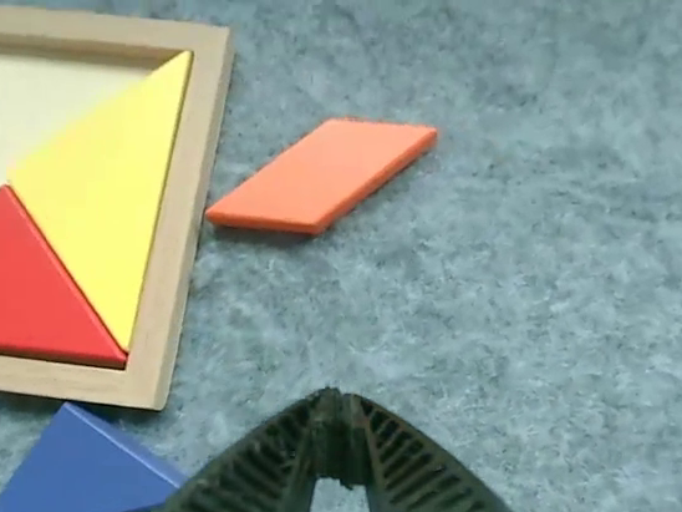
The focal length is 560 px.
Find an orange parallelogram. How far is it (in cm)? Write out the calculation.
Position in the image: (322, 175)
Edge pixels: (297, 141), (350, 211)
Size in pixels = sqrt((350 - 297)^2 + (211 - 141)^2) = 88 px
Real size ≈ 2.7 cm
Depth = focal length * real size / size in pixels = 560 * 2.7 / 88 = 17.2 cm
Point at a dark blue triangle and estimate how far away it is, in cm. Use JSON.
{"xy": [74, 476], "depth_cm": 15.3}
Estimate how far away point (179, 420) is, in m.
0.164
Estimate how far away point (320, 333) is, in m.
0.169
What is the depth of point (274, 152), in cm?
18.2
